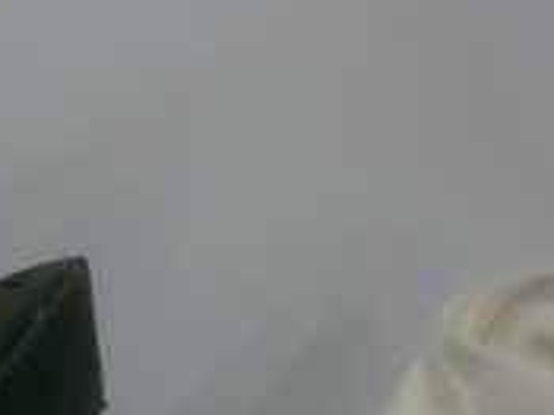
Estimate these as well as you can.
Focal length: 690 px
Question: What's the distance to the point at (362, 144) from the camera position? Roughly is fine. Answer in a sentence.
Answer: Relative to the camera, the point at (362, 144) sits at a depth of 0.23 m.

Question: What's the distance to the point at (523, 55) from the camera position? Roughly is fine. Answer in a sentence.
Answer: Relative to the camera, the point at (523, 55) sits at a depth of 0.27 m.

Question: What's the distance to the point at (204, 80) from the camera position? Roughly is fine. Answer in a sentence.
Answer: Relative to the camera, the point at (204, 80) sits at a depth of 0.23 m.

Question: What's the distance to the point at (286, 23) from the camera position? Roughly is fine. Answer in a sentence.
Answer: Relative to the camera, the point at (286, 23) sits at a depth of 0.26 m.

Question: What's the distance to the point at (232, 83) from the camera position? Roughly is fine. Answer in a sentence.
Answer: Relative to the camera, the point at (232, 83) sits at a depth of 0.23 m.

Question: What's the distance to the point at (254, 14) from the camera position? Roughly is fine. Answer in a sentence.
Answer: Relative to the camera, the point at (254, 14) sits at a depth of 0.26 m.

